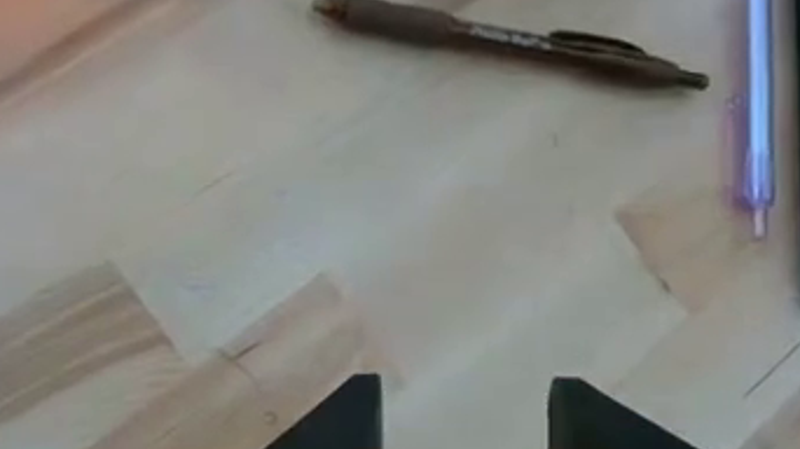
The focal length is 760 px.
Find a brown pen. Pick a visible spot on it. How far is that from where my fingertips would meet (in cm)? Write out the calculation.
Where the fingertips would meet: at (467, 409), depth ≈ 11.0 cm
Brown pen: at (508, 40), depth ≈ 26.5 cm
Ahead = object depth - fingertip depth = 26.5 - 11.0 = 15.5 cm
Right of the fingertips ≈ 2.9 cm
Down from the fingertips ≈ -10.1 cm
Distance = sqrt(ahead^2 + right^2 + down^2) = sqrt(15.5^2 + 2.9^2 + (-10.1)^2) = 18.7 cm
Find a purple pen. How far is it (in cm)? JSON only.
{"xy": [756, 59], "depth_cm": 28.7}
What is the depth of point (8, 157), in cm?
22.1
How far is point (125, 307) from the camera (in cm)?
22.1
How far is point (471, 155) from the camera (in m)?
0.256
